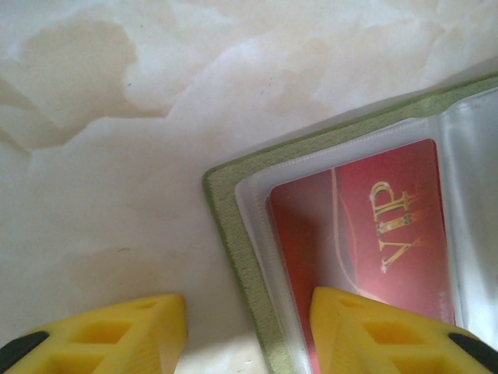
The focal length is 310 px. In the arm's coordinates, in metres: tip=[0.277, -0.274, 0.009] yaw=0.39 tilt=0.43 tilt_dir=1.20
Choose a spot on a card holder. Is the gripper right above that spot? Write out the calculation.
Card holder: at (464, 132)
Where the gripper would land: (244, 297)
Gap right in the image ≈ 0.079 m
Gap up in the image ≈ 0.052 m
Image right, in the arm's axes = (cos(yaw), sin(yaw)) = (cos(0.39), sin(0.39)) = (0.925, 0.380)
Image up, in the arm's axes = (-sin(yaw), cos(yaw)) = (-0.380, 0.925)
Move = gap right · image right + gap up · image up = 0.079 · (0.925, 0.380) + 0.052 · (-0.380, 0.925) = (0.053, 0.078) m
Target = tip + move = (0.277, -0.274) + (0.053, 0.078) = (0.330, -0.196) m
Distance to move = √(0.053² + 0.078²) = 0.094 m
Lined up (within 0.02 m)? 0.094 ≥ 0.02, so no
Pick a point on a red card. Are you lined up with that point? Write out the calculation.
Red card: at (360, 224)
Where the gripper would land: (244, 297)
Gap right in the image ≈ 0.038 m
Gap up in the image ≈ 0.022 m
Image right, in the arm's axes = (cos(yaw), sin(yaw)) = (cos(0.39), sin(0.39)) = (0.925, 0.380)
Image up, in the arm's axes = (-sin(yaw), cos(yaw)) = (-0.380, 0.925)
Move = gap right · image right + gap up · image up = 0.038 · (0.925, 0.380) + 0.022 · (-0.380, 0.925) = (0.027, 0.035) m
Target = tip + move = (0.277, -0.274) + (0.027, 0.035) = (0.304, -0.239) m
Distance to move = √(0.027² + 0.035²) = 0.044 m
Lined up (within 0.02 m)? 0.044 ≥ 0.02, so no
